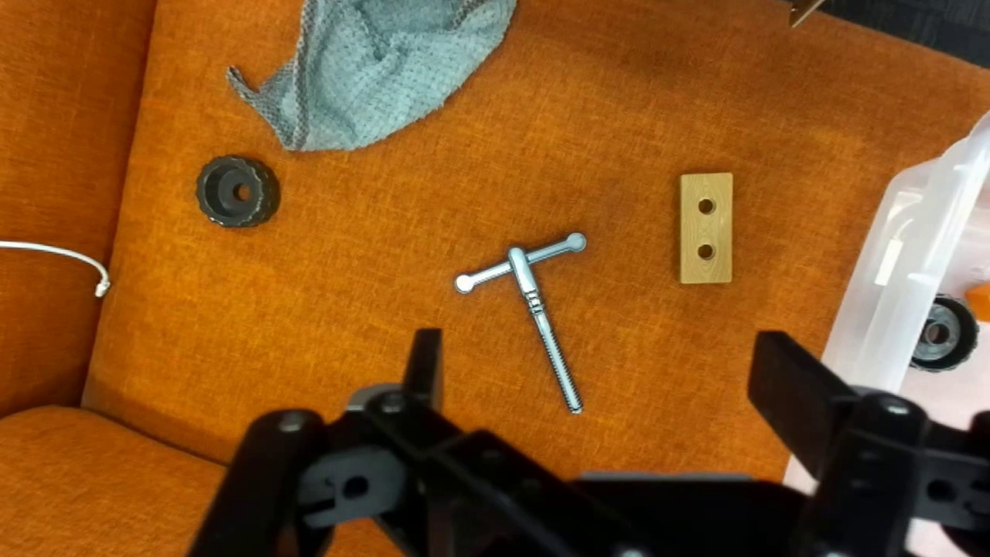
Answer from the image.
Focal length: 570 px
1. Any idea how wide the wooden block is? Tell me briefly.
Side to side, the width of the wooden block is about 4.1 cm.
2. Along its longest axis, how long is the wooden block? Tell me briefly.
The length of the wooden block is about 8.8 cm.
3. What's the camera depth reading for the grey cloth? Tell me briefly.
The z-distance from the camera to the grey cloth is 45.6 cm.
